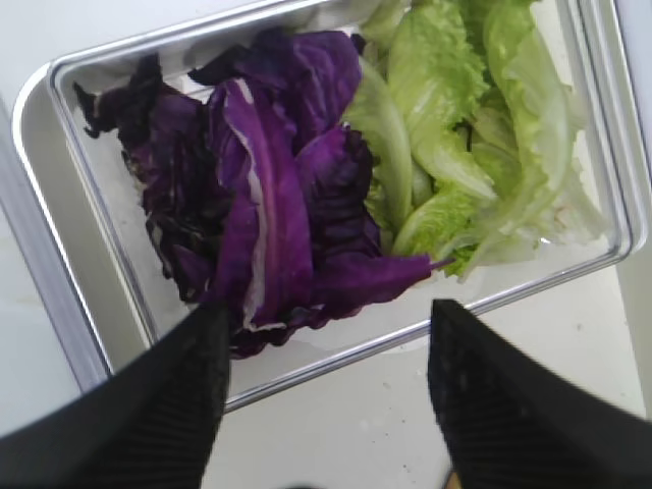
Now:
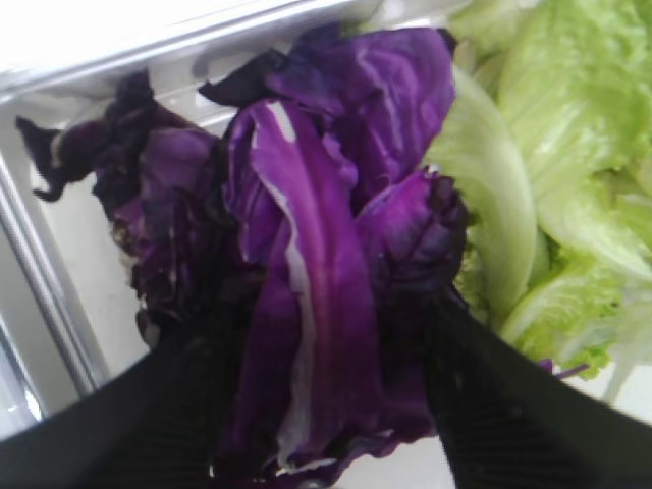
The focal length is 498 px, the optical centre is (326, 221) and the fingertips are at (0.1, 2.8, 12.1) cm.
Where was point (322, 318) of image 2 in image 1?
[271, 218]
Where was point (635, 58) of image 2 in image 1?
[459, 47]
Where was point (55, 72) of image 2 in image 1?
[97, 53]
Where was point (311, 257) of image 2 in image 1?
[264, 178]
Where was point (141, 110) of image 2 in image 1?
[152, 79]
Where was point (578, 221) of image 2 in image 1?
[442, 160]
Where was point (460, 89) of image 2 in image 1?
[363, 72]
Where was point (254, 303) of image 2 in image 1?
[226, 216]
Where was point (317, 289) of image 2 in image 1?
[268, 199]
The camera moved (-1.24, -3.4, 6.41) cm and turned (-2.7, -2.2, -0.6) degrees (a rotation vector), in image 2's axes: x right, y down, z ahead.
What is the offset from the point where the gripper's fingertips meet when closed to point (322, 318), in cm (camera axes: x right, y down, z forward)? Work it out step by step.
In image 1: (271, 218)
Lens distortion: small
Corrected for the turn = (271, 218) rotated by (2.7, 2.2, 0.6) degrees = (290, 194)
Shift in y = 194 − 318 = -124 px
Pixels from centre = 194 − 221 = -27 px
Depth = (focal length × move down − pixels from centre × move ahead) / shift = (498 × (-3.4) − (-27) × 6.41) / (-124) = (-1693.2 − (-173.07)) / (-124) = -1520.13 / (-124) = 12.3 cm
Right of the camera = (x − centre x) × depth / focal length = (322 − 326) × 12.3 / 498 = -0.1 cm
Down from the camera = (y − centre y) × depth / focal length = (318 − 221) × 12.3 / 498 = 2.4 cm
From the fingertips = (right, down, depth) − fingertips = (-0.1, 2.4, 12.3) − (0.1, 2.8, 12.1) = (-0.2, -0.4, 0.2) cm
Between the fingers? yes
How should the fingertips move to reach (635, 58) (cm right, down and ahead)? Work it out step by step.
In image 1: (459, 47)
Lens distortion: small
Corrected for the turn = (459, 47) rotated by (2.7, 2.2, 0.6) degrees = (484, 20)
Shift in x = 484 − 635 = -151 px
Pixels from centre = 484 − 326 = 158 px
Depth = (focal length × move right − pixels from centre × move ahead) / shift = (498 × (-1.24) − 158 × 6.41) / (-151) = (-617.52 − 1012.78) / (-151) = -1630.3 / (-151) = 10.8 cm
Right of the camera = (x − centre x) × depth / focal length = (635 − 326) × 10.8 / 498 = 6.7 cm
Down from the camera = (y − centre y) × depth / focal length = (58 − 221) × 10.8 / 498 = -3.5 cm
From the fingertips = (right, down, depth) − fingertips = (6.7, -3.5, 10.8) − (0.1, 2.8, 12.1) = (6.6, -6.3, -1.3) cm
Between the fingers? no
